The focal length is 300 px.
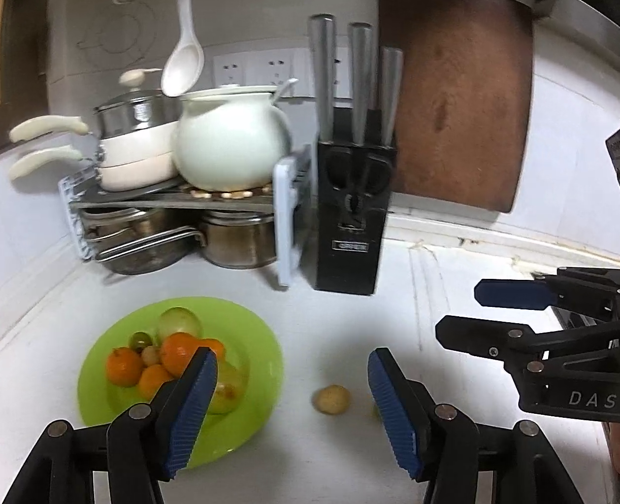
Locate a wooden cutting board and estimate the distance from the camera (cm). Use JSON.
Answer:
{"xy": [458, 88], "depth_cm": 38.0}

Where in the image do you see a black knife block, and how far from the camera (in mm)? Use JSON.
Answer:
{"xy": [353, 216], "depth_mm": 357}

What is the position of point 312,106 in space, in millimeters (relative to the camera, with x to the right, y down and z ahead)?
(8, -247, 473)

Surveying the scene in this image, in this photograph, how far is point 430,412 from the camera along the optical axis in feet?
0.242

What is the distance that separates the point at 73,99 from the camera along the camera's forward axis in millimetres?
372

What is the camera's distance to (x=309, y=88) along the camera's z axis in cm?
45.1

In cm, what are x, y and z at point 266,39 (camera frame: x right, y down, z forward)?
(-6.7, -36.3, 41.9)

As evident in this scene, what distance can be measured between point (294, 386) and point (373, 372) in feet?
0.615

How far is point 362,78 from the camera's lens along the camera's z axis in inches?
9.59

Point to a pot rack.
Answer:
(178,207)

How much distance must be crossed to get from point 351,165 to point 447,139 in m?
0.233

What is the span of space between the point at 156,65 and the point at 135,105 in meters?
0.110

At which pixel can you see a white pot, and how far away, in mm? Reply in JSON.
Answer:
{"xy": [232, 143], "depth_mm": 316}

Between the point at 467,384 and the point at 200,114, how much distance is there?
41.6cm

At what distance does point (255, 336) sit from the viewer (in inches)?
12.13

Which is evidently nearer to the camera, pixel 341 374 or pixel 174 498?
pixel 174 498

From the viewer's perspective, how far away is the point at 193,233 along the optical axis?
42.1 centimetres

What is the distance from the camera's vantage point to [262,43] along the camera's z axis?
0.424 meters

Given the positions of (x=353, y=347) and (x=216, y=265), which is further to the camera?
(x=216, y=265)

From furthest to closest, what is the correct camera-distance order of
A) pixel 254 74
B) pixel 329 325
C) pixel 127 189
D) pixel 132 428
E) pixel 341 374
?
pixel 254 74 → pixel 127 189 → pixel 329 325 → pixel 341 374 → pixel 132 428

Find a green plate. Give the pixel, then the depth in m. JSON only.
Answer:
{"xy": [257, 350], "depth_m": 0.294}

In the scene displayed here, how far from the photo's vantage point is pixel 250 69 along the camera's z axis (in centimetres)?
45.0
